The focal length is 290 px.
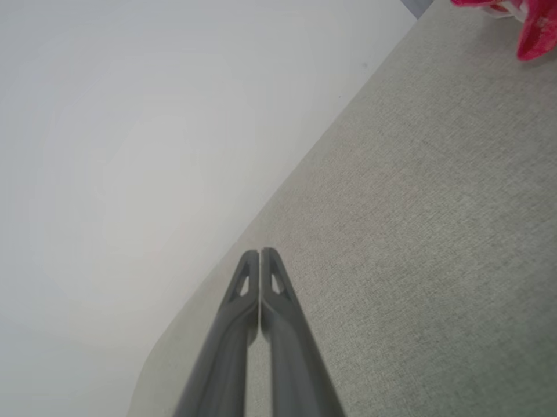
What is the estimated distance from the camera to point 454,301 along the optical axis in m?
0.164

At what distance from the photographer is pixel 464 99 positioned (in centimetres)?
22.6

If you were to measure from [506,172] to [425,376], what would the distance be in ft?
0.408

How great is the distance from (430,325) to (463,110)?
0.158 meters

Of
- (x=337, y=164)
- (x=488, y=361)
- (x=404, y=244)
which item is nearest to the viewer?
(x=488, y=361)

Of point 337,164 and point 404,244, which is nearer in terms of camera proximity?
point 404,244

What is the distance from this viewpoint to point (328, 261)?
259 millimetres

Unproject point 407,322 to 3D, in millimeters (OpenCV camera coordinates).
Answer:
(78, 69, 179)

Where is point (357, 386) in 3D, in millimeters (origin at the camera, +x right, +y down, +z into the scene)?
(50, 114, 186)

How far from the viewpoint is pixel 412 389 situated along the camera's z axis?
0.161 meters

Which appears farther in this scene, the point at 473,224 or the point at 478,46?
the point at 478,46

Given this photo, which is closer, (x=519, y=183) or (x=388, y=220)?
(x=519, y=183)

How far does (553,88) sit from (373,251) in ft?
0.483

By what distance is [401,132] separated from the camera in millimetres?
265

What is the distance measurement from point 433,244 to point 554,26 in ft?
0.474

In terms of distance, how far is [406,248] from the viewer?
0.663 ft

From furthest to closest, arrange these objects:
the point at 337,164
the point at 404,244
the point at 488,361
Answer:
the point at 337,164 > the point at 404,244 > the point at 488,361

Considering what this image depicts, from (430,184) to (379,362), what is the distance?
0.412 ft

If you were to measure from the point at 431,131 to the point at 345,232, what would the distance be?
0.106m

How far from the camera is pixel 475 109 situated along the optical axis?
21.4cm

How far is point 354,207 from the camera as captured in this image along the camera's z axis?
10.46 inches

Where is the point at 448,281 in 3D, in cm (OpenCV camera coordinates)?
(9.7, 4.2, 17.1)

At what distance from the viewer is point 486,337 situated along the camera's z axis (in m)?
0.145
